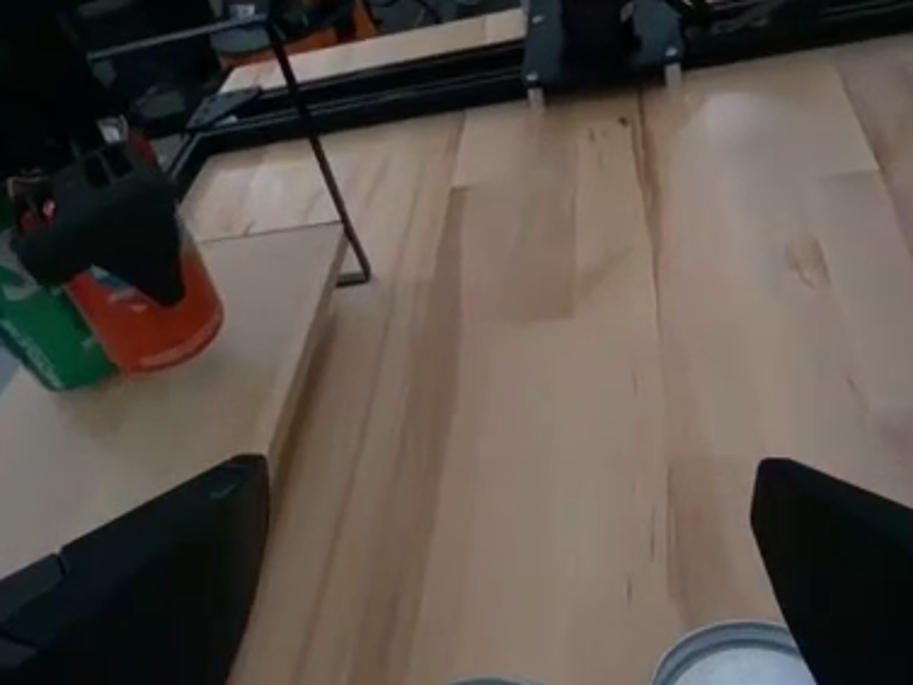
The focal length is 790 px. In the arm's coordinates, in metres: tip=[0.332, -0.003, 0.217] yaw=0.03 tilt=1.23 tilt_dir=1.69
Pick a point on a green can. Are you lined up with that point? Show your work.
Green can: at (10, 308)
Going straight down, the gripper lands: below the image
Gap right in the image ≈ -0.261 m
Gap up in the image ≈ 0.247 m
Image right, in the arm's axes = (cos(yaw), sin(yaw)) = (cos(0.03), sin(0.03)) = (1.000, 0.030)
Image up, in the arm's axes = (-sin(yaw), cos(yaw)) = (-0.030, 1.000)
Move = gap right × image right + gap up × image up = -0.261 × (1.000, 0.030) + 0.247 × (-0.030, 1.000) = (-0.268, 0.239) m
Goal = tip + move = (0.332, -0.003) + (-0.268, 0.239) = (0.064, 0.236) m
Distance to move = √((-0.268)² + 0.239²) = 0.359 m
Lined up (within 0.02 m)? 0.359 ≥ 0.02, so no
